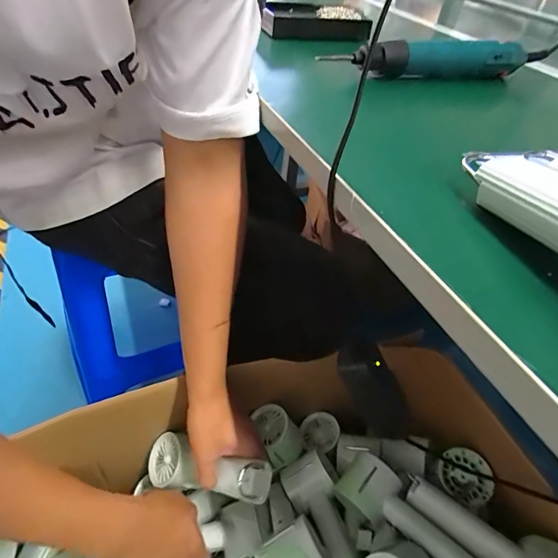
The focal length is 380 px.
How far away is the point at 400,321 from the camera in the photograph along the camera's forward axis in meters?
0.555

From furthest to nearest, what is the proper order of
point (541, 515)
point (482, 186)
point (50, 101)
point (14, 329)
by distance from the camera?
point (14, 329)
point (541, 515)
point (50, 101)
point (482, 186)

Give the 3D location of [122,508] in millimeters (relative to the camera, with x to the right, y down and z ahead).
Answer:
(-146, 215, 357)

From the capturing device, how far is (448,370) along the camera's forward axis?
501 millimetres

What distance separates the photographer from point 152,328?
106.7 centimetres

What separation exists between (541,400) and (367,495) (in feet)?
1.190

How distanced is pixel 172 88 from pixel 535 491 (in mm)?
526

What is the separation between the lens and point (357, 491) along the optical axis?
449 millimetres

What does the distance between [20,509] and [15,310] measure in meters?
0.875

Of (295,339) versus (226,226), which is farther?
(295,339)

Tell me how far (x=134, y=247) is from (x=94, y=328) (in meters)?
0.326

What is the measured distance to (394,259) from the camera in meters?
0.206

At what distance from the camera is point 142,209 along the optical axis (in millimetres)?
426

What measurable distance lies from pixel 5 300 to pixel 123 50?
102.2 centimetres

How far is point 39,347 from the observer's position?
38.04 inches

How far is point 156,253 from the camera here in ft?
1.439

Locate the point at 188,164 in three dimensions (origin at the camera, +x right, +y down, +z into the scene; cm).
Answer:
(-8.1, -10.3, 34.4)

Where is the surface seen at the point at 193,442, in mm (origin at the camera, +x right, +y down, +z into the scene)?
(-92, 176, 411)

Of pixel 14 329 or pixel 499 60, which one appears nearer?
pixel 499 60

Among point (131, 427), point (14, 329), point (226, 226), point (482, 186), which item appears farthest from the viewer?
point (14, 329)

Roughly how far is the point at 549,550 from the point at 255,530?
1.040ft

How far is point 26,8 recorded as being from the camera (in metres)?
0.203
